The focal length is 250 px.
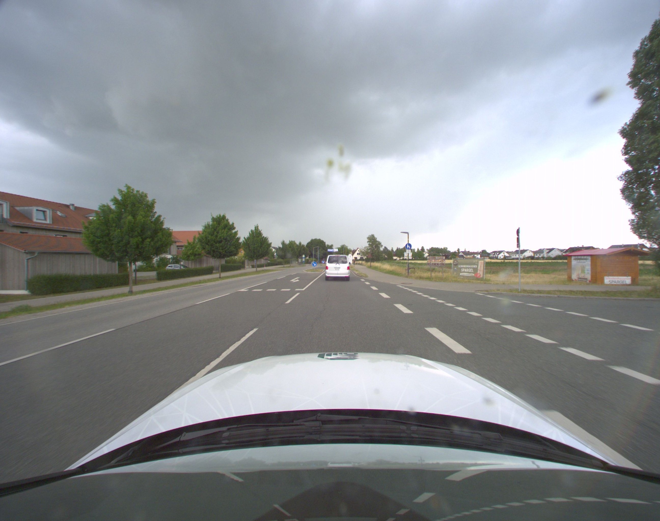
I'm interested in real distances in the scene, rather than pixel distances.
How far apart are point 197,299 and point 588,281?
2399cm

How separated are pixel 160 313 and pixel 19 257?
1786 centimetres

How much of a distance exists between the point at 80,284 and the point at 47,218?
2083 centimetres

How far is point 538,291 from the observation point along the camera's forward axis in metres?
12.4

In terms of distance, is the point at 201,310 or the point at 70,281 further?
the point at 70,281

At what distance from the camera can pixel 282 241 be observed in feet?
195

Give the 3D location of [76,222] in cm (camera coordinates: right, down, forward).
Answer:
(-3556, -501, 3396)

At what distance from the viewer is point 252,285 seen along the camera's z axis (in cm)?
1513

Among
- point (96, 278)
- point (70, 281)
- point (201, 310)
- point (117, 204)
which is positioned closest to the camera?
point (201, 310)

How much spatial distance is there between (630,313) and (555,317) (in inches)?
122

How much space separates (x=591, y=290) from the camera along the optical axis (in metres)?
12.3

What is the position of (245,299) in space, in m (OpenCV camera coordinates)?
(-3.56, 1.59, 9.86)

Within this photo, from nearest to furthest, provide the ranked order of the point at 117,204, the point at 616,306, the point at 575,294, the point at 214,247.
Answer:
the point at 616,306 < the point at 575,294 < the point at 117,204 < the point at 214,247

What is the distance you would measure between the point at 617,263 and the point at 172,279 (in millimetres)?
39358

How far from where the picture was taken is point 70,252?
18.0 meters

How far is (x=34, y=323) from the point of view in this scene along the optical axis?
6.61 m

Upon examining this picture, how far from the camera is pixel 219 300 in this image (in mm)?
9665

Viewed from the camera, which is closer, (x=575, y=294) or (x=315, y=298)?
(x=315, y=298)

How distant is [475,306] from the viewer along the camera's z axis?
7970 millimetres

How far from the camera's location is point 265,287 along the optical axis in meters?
14.0

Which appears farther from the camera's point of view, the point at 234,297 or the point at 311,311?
the point at 234,297

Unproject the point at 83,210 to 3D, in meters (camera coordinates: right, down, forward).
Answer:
(-39.12, -7.57, 38.50)

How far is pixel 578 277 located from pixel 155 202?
29.9m
